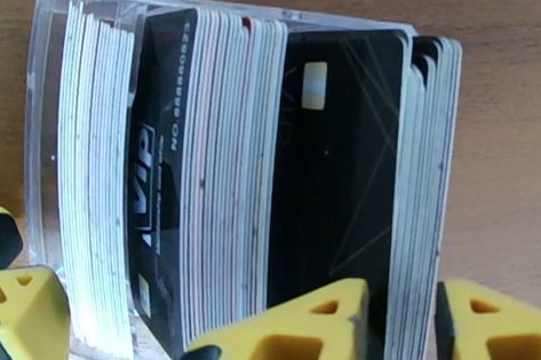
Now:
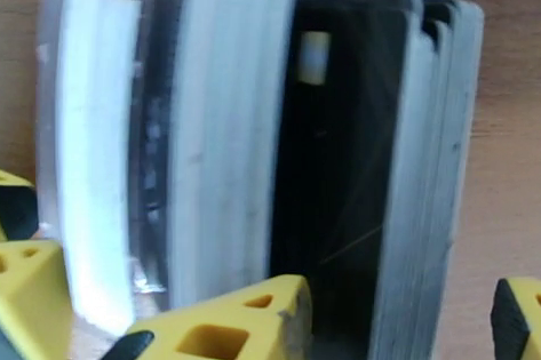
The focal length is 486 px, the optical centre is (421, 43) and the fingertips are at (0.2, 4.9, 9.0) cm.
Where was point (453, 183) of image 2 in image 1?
[438, 198]
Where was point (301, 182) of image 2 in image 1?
[291, 201]
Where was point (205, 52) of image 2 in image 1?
[208, 85]
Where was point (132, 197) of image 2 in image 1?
[127, 221]
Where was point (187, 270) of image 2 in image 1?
[194, 288]
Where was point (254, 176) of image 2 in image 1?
[257, 197]
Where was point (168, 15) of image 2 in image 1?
[166, 48]
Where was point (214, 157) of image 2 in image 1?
[218, 181]
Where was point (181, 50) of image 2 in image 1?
[188, 84]
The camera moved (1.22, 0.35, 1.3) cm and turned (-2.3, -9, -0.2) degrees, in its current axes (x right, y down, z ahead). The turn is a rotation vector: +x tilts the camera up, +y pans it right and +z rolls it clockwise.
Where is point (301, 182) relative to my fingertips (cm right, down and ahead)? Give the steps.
In image 1: (291, 201)
Lens distortion: small
Corrected for the turn = (291, 201) rotated by (2.3, 9, 0.2) degrees = (371, 175)
Disparity in x = 371 − 301 = 70 px
Pixels from centre = 371 − 421 = -50 px
Depth = (focal length × move right − pixels from centre × move ahead) / disparity = (486 × 1.22 − (-50) × 1.3) / 70 = (592.92 − (-65)) / 70 = 657.92 / 70 = 9.4 cm
Right of the camera ≈ -2.5 cm
Down from the camera ≈ 2.8 cm
From the fingertips = (right, down, depth) − fingertips = (-2.5, 2.8, 9.4) − (0.2, 4.9, 9.0) = (-2.7, -2.1, 0.4) cm
If I closed now, would that point be between the fingertips? maybe
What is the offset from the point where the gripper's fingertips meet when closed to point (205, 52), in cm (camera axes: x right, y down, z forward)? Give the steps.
In image 1: (208, 85)
Lens distortion: small
Corrected for the turn = (208, 85) rotated by (2.3, 9, 0.2) degrees = (294, 63)
Disparity in x = 294 − 205 = 89 px
Pixels from centre = 294 − 421 = -127 px
Depth = (focal length × move right − pixels from centre × move ahead) / disparity = (486 × 1.22 − (-127) × 1.3) / 89 = (592.92 − (-165.1)) / 89 = 758.02 / 89 = 8.5 cm
Right of the camera ≈ -4.1 cm
Down from the camera ≈ 0.2 cm
From the fingertips = (right, down, depth) − fingertips = (-4.1, 0.2, 8.5) − (0.2, 4.9, 9.0) = (-4.3, -4.7, -0.5) cm
If I closed now, would that point be between the fingertips? no
